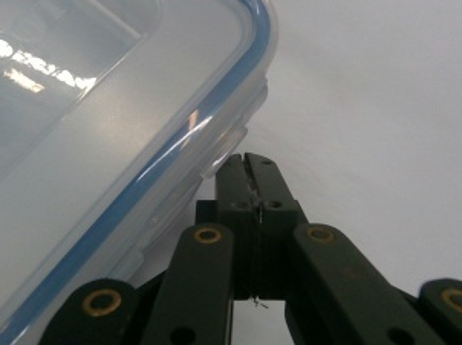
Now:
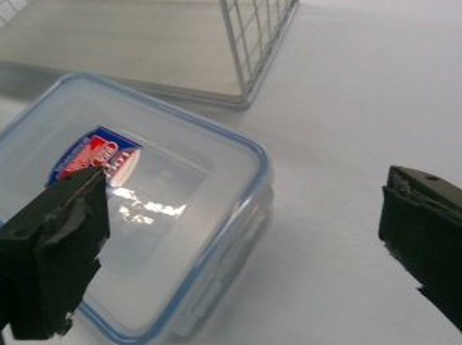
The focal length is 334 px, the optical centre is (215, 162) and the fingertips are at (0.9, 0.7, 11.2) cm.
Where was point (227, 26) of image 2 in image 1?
out of view
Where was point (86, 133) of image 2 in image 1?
out of view
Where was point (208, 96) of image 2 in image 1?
out of view
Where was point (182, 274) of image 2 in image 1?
[76, 225]
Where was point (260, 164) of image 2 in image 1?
[255, 34]
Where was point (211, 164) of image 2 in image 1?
[151, 15]
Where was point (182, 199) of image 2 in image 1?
[89, 67]
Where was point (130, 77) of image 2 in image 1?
out of view
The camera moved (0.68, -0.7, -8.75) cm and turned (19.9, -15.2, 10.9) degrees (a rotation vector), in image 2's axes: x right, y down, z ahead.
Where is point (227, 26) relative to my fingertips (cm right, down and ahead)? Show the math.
In image 1: out of view, so can't triangulate
Depth ≈ 22.5 cm
Right of the camera = (x − centre x) × depth ÷ focal length = (227 − 215) × 22.5 ÷ 334 = 0.8 cm
Down from the camera = (y − centre y) × depth ÷ focal length = (26 − 162) × 22.5 ÷ 334 = -9.2 cm
From the fingertips = (right, down, depth) − fingertips = (0.8, -9.2, 22.5) − (0.9, 0.7, 11.2) = (-0.1, -9.9, 11.3) cm
Would the fingertips close on that exact spot? no
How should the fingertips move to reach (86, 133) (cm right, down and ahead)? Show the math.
In image 1: out of view, so can't triangulate
Depth ≈ 22.0 cm
Right of the camera = (x − centre x) × depth ÷ focal length = (86 − 215) × 22.0 ÷ 334 = -8.5 cm
Down from the camera = (y − centre y) × depth ÷ focal length = (133 − 162) × 22.0 ÷ 334 = -1.9 cm
From the fingertips = (right, down, depth) − fingertips = (-8.5, -1.9, 22.0) − (0.9, 0.7, 11.2) = (-9.4, -2.6, 10.8) cm
Would the fingertips close on that exact spot? no
